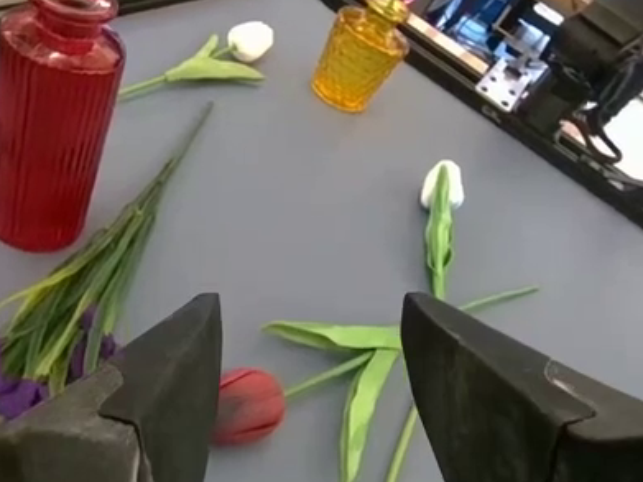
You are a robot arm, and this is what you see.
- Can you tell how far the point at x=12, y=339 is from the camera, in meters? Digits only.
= 0.221
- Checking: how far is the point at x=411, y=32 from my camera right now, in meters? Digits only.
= 0.713
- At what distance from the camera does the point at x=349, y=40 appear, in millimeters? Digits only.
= 476
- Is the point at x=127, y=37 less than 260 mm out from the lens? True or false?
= False.
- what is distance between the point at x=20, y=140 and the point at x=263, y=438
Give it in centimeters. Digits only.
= 17.9
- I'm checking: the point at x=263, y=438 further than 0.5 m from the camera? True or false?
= False.
